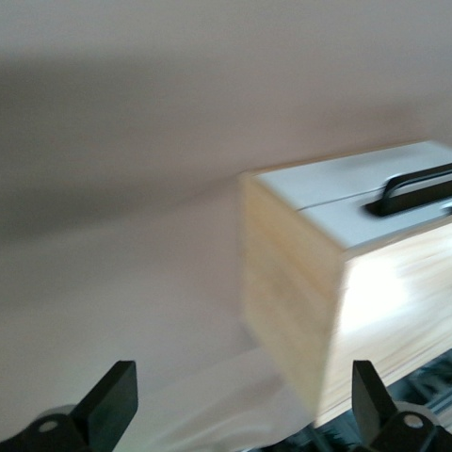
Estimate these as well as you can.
Operator: For the fingers to point straight at the handle at pixel (430, 184), how much horizontal and vertical travel is needed? A rough figure will do. Reply in plain English.
Robot: Slide 8 in to the right and 4 in up.
Operator: Project the fingertip-to-handle at pixel (430, 184) vector onto the approach axis: how long is it? A rough figure will do. Reply in plain English.
Robot: 10 in ahead.
